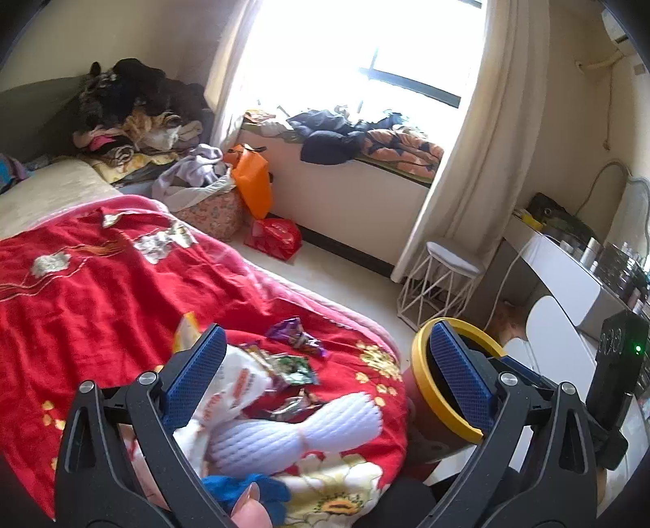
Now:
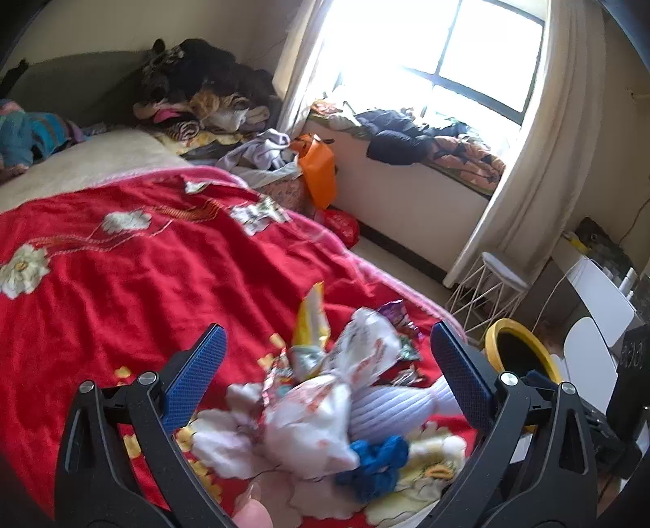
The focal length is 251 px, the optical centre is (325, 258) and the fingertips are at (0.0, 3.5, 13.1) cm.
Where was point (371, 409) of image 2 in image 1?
[231, 445]
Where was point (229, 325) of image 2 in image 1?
[122, 358]
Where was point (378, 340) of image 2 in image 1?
[243, 371]
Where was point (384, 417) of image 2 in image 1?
[244, 454]
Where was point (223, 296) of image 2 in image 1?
[120, 330]
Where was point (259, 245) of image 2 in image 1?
[153, 274]
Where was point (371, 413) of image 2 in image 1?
[231, 449]
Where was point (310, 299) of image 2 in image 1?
[183, 329]
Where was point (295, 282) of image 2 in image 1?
[180, 310]
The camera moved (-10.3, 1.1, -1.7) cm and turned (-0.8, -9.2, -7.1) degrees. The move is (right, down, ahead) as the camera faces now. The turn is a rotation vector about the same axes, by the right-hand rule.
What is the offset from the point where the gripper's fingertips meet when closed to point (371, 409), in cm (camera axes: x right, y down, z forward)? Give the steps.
Same point in image 1: (231, 445)
Lens distortion: too large to triangulate
Estimated depth ≈ 17.2 cm
Right of the camera ≈ 3.8 cm
Down from the camera ≈ 12.1 cm
From the fingertips = (right, down, depth) - fingertips = (3.8, 12.1, 17.2) - (0.0, 3.5, 13.1) = (3.8, 8.6, 4.1) cm
Between the fingers? no
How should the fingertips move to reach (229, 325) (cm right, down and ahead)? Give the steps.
Same point in image 1: (122, 358)
Lens distortion: too large to triangulate
Estimated depth ≈ 25.0 cm
Right of the camera ≈ -10.3 cm
Down from the camera ≈ 7.2 cm
From the fingertips = (right, down, depth) - fingertips = (-10.3, 7.2, 25.0) - (0.0, 3.5, 13.1) = (-10.3, 3.7, 11.9) cm
Between the fingers? no
